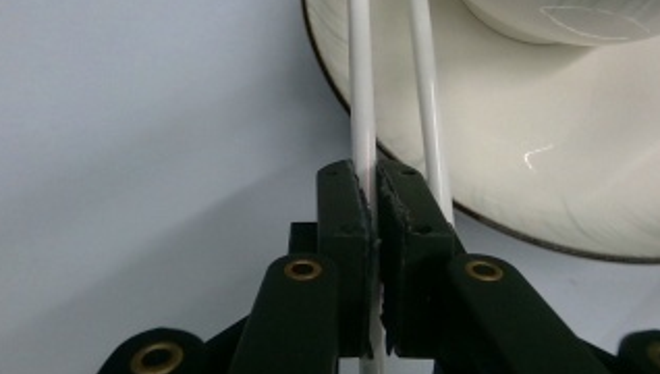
Point (229, 302) — depth? Somewhere near 133mm.
Say the depth of point (21, 200). Roughly 138mm.
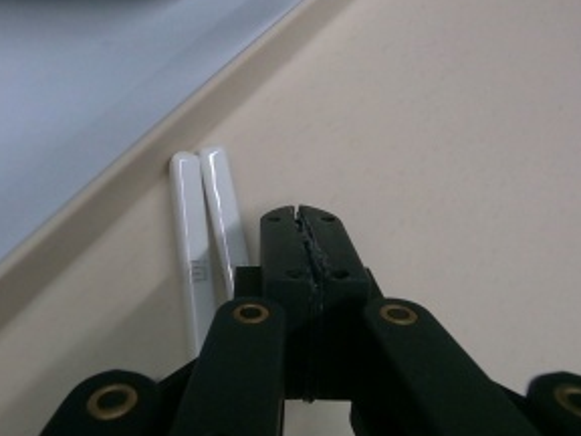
Point (410, 219) — depth? Somewhere near 129mm.
Say the depth of point (479, 101). Roughly 152mm.
